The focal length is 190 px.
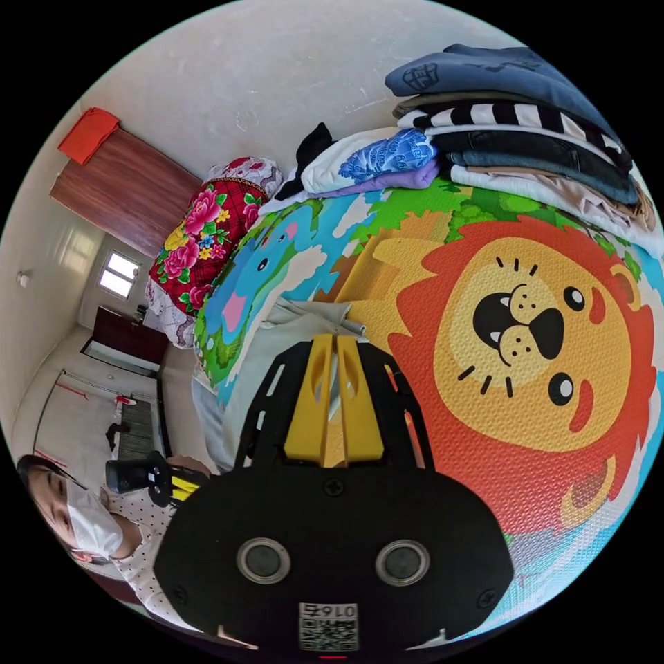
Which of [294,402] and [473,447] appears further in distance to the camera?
[473,447]

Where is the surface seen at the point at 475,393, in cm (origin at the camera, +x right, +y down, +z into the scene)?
(17.1, 6.7, 19.2)

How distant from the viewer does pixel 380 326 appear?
306 mm

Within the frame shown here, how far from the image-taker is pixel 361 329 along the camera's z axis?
312 mm

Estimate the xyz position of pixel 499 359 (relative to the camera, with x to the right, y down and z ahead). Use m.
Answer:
(0.204, 0.025, 0.186)

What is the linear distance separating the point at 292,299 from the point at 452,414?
41.8 cm

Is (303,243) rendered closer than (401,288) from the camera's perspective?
No

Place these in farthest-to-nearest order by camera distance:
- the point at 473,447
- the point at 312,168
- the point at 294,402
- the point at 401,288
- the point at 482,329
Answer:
the point at 312,168, the point at 401,288, the point at 482,329, the point at 473,447, the point at 294,402

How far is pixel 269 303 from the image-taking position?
0.534 meters

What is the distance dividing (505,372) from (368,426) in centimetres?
22.2

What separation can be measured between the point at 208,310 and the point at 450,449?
1.056 meters

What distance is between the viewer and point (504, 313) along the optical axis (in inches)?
7.76

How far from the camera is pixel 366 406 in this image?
74mm

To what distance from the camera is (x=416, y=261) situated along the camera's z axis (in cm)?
30.7

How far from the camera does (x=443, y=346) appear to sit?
237mm

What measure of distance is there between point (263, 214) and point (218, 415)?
1020 mm

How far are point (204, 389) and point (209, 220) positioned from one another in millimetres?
954

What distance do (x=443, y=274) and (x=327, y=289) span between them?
9.35 inches

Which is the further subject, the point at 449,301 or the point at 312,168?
the point at 312,168

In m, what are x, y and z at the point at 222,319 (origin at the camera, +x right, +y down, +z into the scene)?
(-0.457, -0.079, 0.717)

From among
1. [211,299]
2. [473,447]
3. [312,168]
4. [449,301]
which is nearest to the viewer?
[473,447]

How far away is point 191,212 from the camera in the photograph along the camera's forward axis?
948mm

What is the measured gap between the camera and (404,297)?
0.976 ft
